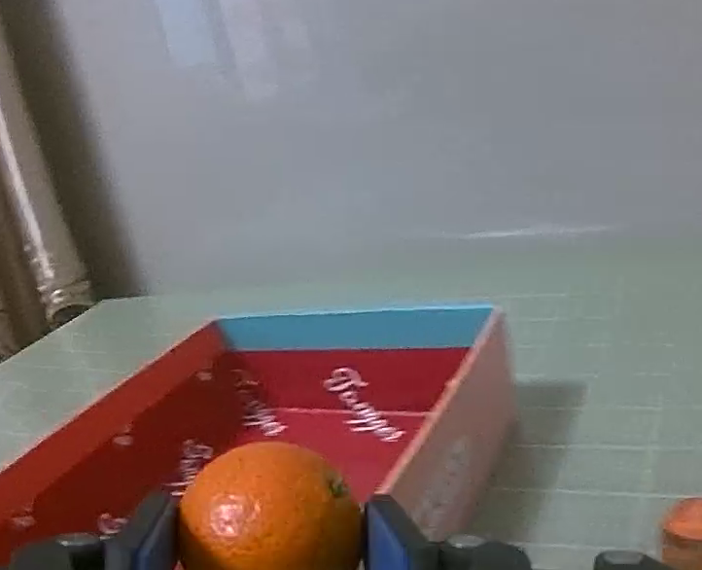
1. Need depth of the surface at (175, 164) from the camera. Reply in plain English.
It's roughly 0.706 metres from the lens.
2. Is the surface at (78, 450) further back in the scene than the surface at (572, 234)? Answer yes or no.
No
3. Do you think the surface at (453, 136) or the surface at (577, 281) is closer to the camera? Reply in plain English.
The surface at (577, 281) is closer.
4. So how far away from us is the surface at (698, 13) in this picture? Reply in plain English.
It's about 0.434 metres away.
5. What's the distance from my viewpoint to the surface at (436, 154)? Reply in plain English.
The surface at (436, 154) sits about 0.570 metres away.
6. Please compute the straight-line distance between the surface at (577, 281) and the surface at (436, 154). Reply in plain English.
~0.160 metres
